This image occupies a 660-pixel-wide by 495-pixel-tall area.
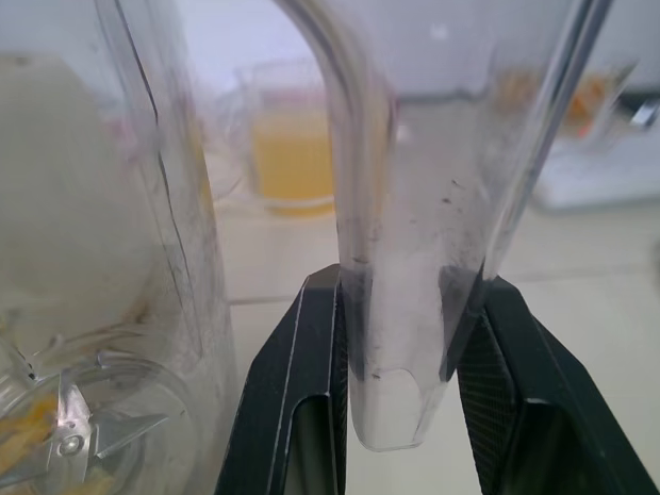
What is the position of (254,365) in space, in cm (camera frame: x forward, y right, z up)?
(6.2, -1.1, -1.8)

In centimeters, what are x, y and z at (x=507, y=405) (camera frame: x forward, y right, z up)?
(6.0, 2.6, -2.3)

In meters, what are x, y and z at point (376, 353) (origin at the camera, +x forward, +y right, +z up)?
(0.075, 0.008, -0.019)

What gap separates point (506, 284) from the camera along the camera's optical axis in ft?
0.241

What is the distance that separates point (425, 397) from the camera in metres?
0.085

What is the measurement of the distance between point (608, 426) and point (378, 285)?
0.037 m

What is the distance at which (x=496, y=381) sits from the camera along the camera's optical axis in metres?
0.063

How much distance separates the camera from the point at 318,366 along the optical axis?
0.062m

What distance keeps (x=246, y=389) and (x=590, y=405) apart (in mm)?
48

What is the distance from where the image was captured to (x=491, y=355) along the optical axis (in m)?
0.065

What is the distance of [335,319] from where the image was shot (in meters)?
0.069

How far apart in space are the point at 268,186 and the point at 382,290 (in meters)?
0.291

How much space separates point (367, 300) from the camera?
0.069m

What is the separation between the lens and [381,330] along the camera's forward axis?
0.071m

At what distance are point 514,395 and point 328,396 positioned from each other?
2.6cm

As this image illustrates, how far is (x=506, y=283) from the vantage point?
0.074m
